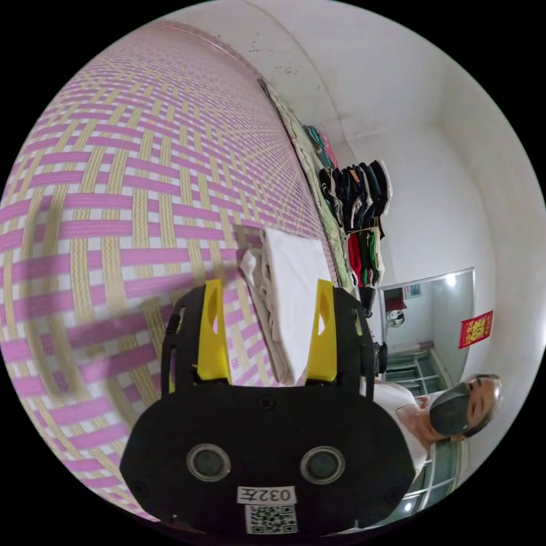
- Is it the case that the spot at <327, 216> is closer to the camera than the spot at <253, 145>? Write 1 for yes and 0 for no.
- 0
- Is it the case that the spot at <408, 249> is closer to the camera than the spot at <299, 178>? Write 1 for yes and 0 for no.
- 0
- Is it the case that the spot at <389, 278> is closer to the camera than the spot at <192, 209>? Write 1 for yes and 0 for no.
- 0
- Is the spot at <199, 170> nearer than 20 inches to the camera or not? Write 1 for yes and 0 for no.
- 1
